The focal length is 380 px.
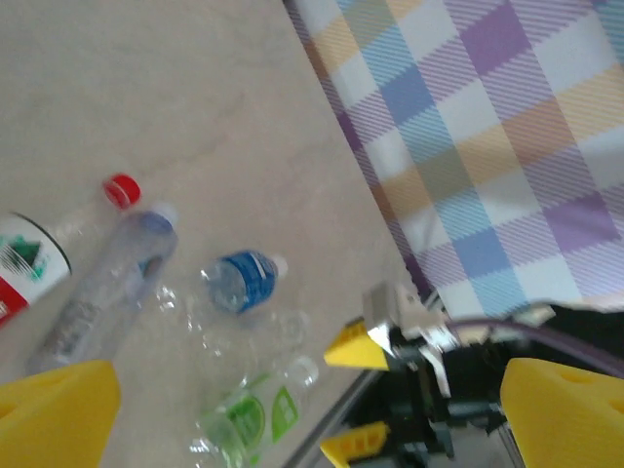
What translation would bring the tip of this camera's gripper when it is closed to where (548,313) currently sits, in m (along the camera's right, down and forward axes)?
(0.145, 0.012, 0.135)

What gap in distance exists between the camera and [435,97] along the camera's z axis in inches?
28.90

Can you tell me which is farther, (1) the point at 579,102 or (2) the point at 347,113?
(2) the point at 347,113

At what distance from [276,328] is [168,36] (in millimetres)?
416

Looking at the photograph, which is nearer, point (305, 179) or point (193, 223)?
point (193, 223)

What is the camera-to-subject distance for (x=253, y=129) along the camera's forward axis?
0.580m

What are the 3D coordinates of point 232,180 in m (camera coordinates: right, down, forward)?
(-0.099, -0.073, 0.513)

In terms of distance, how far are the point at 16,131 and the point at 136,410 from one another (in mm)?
273

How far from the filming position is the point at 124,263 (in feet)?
1.079

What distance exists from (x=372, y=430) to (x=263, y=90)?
1.749 ft

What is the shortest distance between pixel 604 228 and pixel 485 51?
0.366 m

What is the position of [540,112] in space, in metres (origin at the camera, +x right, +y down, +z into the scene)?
(0.399, -0.209, 0.645)

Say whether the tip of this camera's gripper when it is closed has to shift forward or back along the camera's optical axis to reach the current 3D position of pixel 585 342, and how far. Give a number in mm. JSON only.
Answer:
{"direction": "forward", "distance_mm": 118}

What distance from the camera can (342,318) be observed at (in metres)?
0.582

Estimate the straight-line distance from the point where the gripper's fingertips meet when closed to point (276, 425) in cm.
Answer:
32.0

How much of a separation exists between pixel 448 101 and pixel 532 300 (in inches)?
16.37

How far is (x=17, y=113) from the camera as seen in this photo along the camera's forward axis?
0.347m

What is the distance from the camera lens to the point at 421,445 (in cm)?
24.8

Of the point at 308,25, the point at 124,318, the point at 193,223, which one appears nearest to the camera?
the point at 124,318

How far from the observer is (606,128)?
0.601 meters

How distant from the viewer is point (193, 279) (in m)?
0.422

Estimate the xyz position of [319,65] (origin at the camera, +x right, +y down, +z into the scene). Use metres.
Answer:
(0.029, -0.378, 0.851)

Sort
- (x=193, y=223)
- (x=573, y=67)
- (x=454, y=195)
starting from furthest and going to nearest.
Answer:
1. (x=454, y=195)
2. (x=573, y=67)
3. (x=193, y=223)

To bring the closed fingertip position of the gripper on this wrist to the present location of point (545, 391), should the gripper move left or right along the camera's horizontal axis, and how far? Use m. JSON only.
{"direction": "right", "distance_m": 0.048}

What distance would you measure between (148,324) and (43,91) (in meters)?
0.250

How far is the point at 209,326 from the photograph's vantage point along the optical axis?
41.6cm

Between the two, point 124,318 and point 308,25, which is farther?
point 308,25
